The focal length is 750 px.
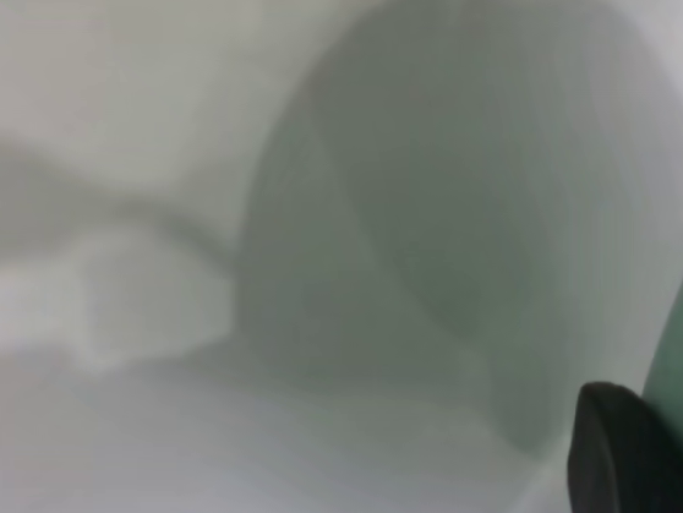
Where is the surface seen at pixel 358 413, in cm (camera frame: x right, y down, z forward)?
(0.4, 4.2, 20.2)

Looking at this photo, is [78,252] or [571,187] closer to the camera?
[78,252]

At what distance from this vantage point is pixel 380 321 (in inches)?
8.03

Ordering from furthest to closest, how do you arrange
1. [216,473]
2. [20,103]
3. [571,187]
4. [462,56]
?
[571,187], [462,56], [216,473], [20,103]

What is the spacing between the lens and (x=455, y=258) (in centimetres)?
21.9

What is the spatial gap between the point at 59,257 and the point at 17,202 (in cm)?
1.4

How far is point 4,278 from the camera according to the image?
0.150 metres

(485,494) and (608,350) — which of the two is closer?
(485,494)

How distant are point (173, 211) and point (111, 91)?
2.8 centimetres

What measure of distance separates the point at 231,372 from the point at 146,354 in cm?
2.2

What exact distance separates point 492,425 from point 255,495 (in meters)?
0.083

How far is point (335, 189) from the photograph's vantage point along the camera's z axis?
19.3cm

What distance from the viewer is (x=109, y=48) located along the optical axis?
155 millimetres

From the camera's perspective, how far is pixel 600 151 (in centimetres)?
25.4

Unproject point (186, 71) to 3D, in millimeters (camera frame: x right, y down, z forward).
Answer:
(-34, -41, 167)

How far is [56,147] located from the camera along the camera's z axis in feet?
0.497

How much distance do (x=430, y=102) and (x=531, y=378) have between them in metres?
0.095

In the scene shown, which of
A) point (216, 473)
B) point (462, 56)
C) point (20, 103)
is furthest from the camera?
point (462, 56)

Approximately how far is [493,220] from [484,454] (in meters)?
0.072

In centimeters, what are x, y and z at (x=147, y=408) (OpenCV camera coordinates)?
(-4.3, 3.4, 16.7)

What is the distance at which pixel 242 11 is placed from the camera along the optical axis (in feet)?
0.567

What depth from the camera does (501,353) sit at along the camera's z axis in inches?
9.15
